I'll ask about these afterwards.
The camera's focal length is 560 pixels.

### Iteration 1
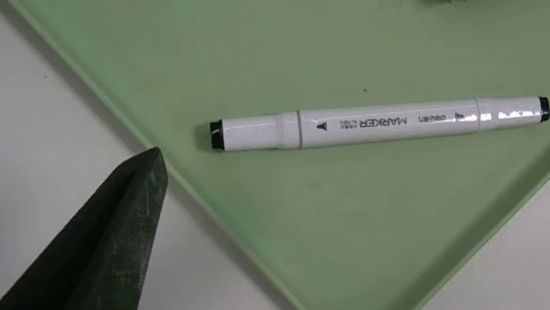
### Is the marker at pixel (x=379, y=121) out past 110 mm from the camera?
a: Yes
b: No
a


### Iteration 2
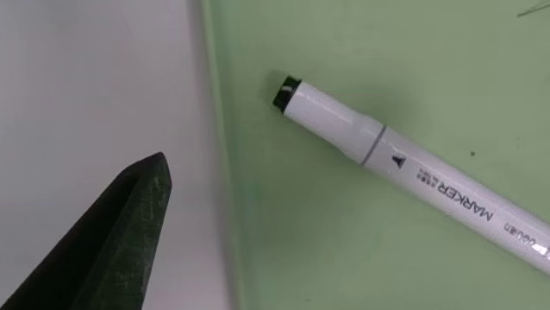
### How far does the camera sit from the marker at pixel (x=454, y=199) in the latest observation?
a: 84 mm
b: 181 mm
b

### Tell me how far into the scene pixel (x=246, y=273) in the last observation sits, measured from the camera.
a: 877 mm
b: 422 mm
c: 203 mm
c


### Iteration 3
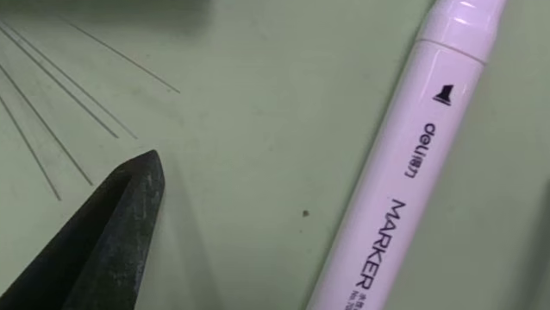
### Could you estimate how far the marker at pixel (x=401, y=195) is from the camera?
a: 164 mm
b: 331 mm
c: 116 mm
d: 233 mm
c


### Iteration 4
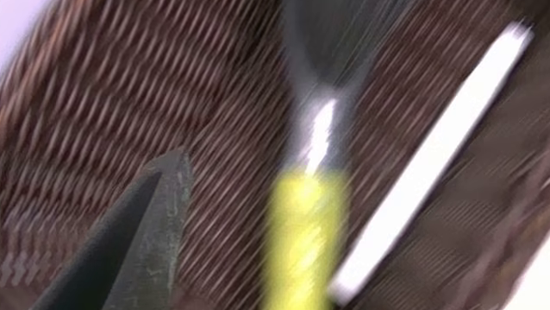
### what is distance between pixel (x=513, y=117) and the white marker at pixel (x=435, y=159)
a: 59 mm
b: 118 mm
a

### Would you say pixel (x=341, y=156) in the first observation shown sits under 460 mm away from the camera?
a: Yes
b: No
a

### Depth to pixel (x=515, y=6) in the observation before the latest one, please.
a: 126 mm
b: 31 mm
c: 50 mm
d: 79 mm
a

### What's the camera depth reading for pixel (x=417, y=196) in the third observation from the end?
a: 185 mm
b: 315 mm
a

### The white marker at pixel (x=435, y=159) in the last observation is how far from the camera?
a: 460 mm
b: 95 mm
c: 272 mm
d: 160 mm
c

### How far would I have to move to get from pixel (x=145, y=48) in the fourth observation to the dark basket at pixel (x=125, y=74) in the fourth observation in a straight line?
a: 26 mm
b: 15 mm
b

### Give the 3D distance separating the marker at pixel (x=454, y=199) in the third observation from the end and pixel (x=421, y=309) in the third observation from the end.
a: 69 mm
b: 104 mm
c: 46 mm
c

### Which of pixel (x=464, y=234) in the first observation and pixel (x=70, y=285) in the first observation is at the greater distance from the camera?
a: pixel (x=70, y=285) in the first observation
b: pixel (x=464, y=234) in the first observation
b

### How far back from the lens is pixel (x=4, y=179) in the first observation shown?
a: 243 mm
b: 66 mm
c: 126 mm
a

